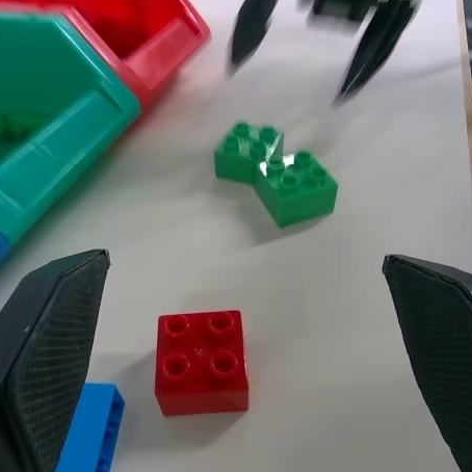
- Is the breadth of the red block near (203,361) smaller than 1.6 centimetres? Reply YES or NO.
- NO
